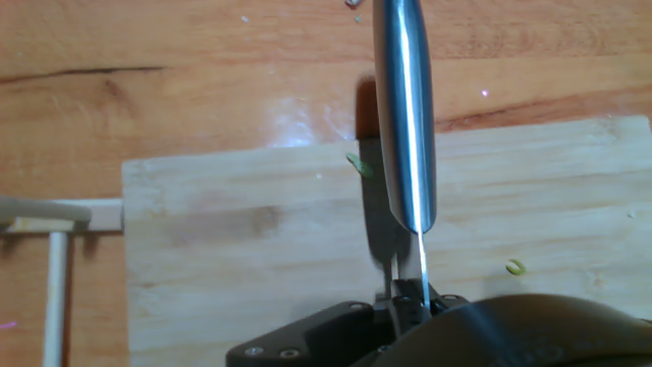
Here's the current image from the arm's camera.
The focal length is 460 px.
Operator: What is the depth value of pixel [359, 63]? In centimeters, please. Tell me briefly.
Robot: Approximately 31.2cm.
Operator: Tell me the distance from the camera to pixel [589, 153]. In centimeters, please. Answer in a sentence.
Robot: I'd estimate 29.3cm.
Operator: dist pixel [130, 339] to pixel [589, 153]? In centimeters, please. Answer in a sentence.
Robot: I'd say 29.9cm.
Operator: How far does pixel [207, 256] lie from the point of view of this shot? In centimeters, please. Answer in a sentence.
Robot: That's 27.3cm.
Operator: Depth of pixel [130, 339] from the viewer? In centimeters, please. Answer in a sentence.
Robot: I'd say 26.4cm.
Operator: distance camera pixel [4, 58]
In centimeters, please. Tell me briefly.
Robot: Around 30.1cm.
